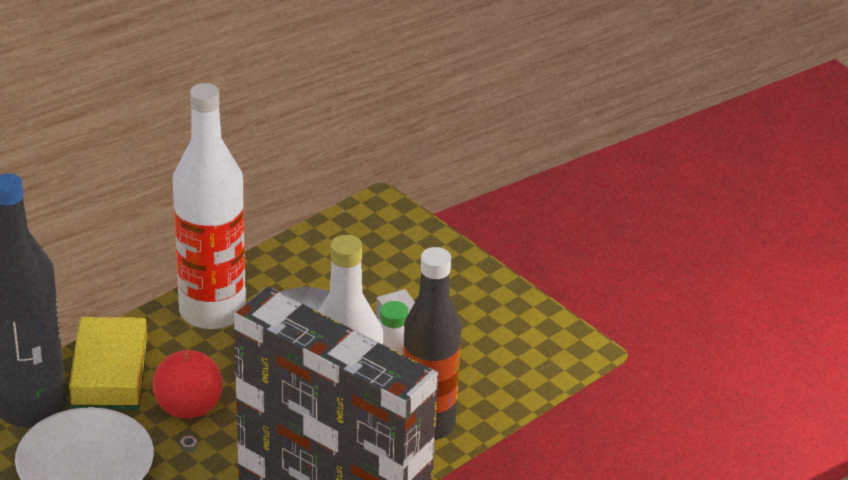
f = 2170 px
Q1. Is it the case that pixel (74, 89) is closer to the camera than pixel (0, 366)?
[A] No
[B] Yes
A1. A

Q2. Report the depth value at the bottle at (436, 334).
[A] 1.0 meters
[B] 2.2 meters
A2. B

Q3. What's the depth to pixel (238, 402)?
[A] 2.1 meters
[B] 1.4 meters
A3. A

Q4. Report the depth value at the sponge at (108, 363).
[A] 10.9 meters
[B] 6.5 meters
[C] 3.9 meters
[D] 2.3 meters
A4. D

Q5. Estimate depth: pixel (273, 306).
[A] 3.2 meters
[B] 2.0 meters
A5. B

Q6. Is the camera closer to pixel (830, 132) than to pixel (804, 422)?
[A] Yes
[B] No
A6. B

Q7. For this image, determine the depth of pixel (289, 433).
[A] 3.8 meters
[B] 2.1 meters
[C] 0.6 meters
[D] 1.1 meters
A7. B

